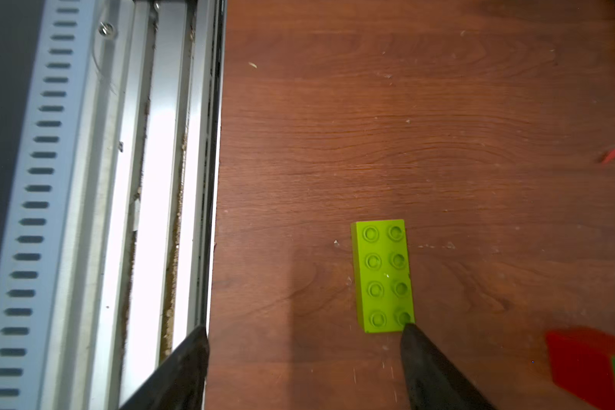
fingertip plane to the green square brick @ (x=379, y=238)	0.072 m
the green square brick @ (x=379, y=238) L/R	Right
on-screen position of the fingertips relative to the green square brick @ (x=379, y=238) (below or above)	Below
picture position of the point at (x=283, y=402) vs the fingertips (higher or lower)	Lower
